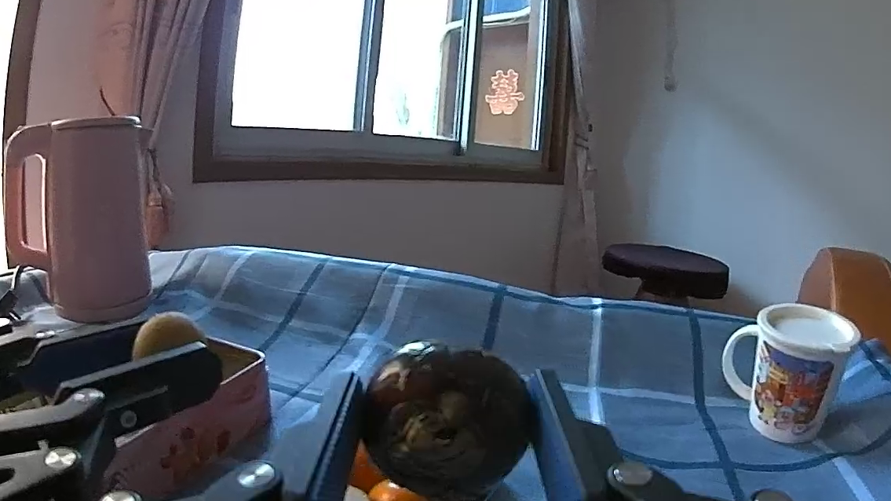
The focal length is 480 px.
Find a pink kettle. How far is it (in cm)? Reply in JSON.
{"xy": [95, 256], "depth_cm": 43.2}
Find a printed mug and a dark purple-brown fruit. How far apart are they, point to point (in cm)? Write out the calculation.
Printed mug: at (806, 345), depth ≈ 27.7 cm
Dark purple-brown fruit: at (448, 418), depth ≈ 10.0 cm
Offset in the image plane ≈ 27.2 cm
Depth offset = 27.7 − 10.0 = 17.7 cm
Distance = √(offset in the image plane² + depth offset²) = √(27.2² + 17.7²) = 32.5 cm
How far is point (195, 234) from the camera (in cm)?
120.7
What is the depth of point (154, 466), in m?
0.21
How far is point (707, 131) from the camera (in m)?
2.16
